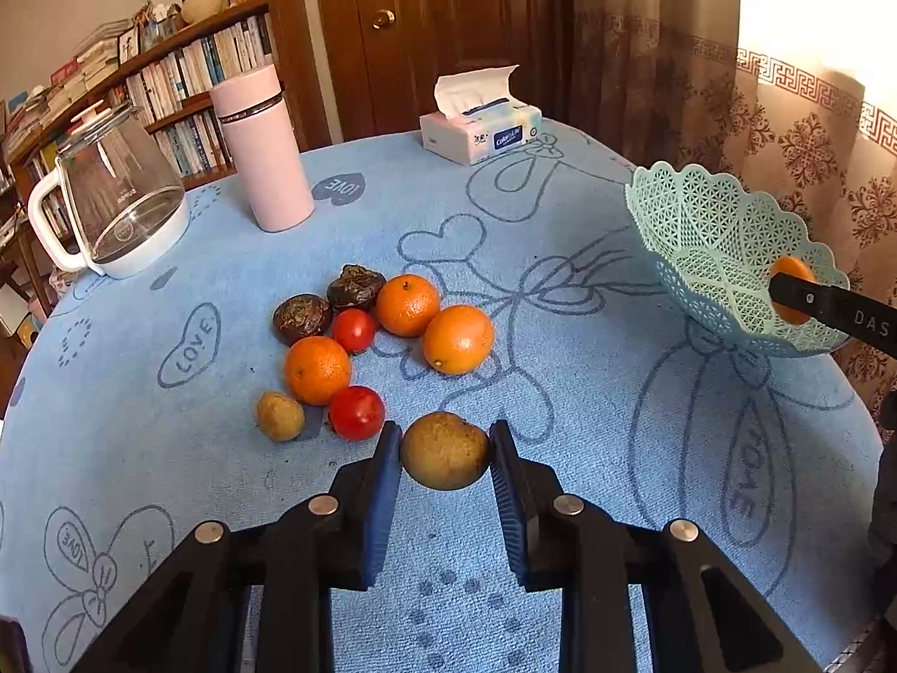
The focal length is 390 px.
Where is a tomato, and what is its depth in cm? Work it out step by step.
Pixel: (356, 413)
Edge pixels: (357, 386), (357, 440)
Apparent span = 440 - 386 = 54 px
Real span ~ 2.8 cm
Distance = focal length * real span / apparent span = 390 * 2.8 / 54 = 20.2 cm
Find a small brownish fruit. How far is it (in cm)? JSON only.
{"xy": [443, 450], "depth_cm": 10.7}
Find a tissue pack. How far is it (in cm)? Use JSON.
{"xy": [478, 121], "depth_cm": 38.0}
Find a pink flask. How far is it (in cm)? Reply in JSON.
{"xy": [248, 102], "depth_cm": 25.0}
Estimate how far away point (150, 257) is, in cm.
33.6
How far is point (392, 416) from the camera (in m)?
0.208
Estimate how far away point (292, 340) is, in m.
0.238
